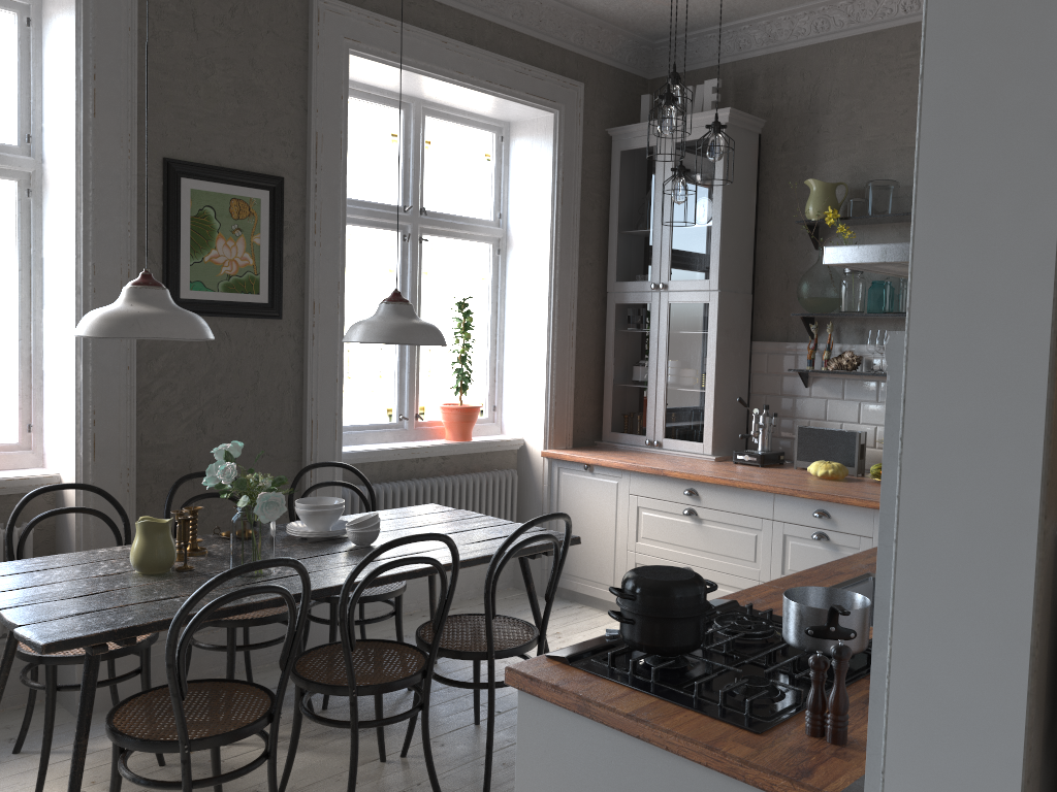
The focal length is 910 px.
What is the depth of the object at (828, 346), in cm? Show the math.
Endpoints: (831, 321), (824, 370)
True span ≈ 26.4 cm
Span in the image = √((831 − 824)² + (370 − 321)²) = 49 px
Depth = focal length × true span ÷ span in the image = 910 × 26.4 ÷ 49 = 490.3 cm
